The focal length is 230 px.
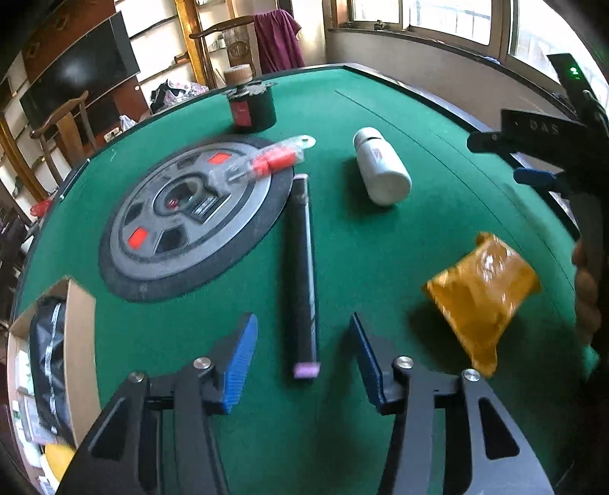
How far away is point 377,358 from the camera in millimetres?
79

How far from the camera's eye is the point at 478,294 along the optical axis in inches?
3.99

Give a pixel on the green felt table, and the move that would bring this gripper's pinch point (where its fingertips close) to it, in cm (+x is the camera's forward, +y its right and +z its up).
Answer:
(380, 437), offset (-4.1, 4.0, -5.9)

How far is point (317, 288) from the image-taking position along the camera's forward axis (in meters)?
0.142

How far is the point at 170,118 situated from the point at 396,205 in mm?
489

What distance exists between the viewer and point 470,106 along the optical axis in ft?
2.285

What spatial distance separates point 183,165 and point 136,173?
0.331 ft

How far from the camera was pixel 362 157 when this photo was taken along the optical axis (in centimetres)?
17.2

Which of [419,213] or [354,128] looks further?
[354,128]

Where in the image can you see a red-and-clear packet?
(266, 162)

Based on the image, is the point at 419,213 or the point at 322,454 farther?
the point at 419,213

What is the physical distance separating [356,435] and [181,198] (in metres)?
0.238

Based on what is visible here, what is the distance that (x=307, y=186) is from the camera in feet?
0.604

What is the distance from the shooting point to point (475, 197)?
173mm

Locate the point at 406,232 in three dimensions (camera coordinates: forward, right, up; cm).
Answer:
(15.9, 7.5, 1.8)

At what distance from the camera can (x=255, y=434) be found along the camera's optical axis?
9.7 centimetres

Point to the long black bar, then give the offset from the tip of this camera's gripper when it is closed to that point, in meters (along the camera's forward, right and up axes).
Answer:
(302, 263), offset (0.010, 0.000, 0.031)

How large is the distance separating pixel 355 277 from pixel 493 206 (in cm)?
16.3

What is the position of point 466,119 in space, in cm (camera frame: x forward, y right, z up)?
(26.0, 26.2, 22.0)

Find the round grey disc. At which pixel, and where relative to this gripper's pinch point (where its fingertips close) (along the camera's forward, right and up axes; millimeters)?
[186,217], offset (57, -104, 70)

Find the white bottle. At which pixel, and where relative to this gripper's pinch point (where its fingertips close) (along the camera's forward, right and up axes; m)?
(383, 169), offset (0.018, 0.056, 0.096)

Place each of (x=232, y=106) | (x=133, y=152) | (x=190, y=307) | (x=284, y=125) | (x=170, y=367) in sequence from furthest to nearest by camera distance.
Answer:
(x=133, y=152), (x=284, y=125), (x=232, y=106), (x=190, y=307), (x=170, y=367)

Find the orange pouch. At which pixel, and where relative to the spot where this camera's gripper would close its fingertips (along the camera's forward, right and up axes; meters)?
[483, 293], offset (-0.031, 0.099, 0.014)
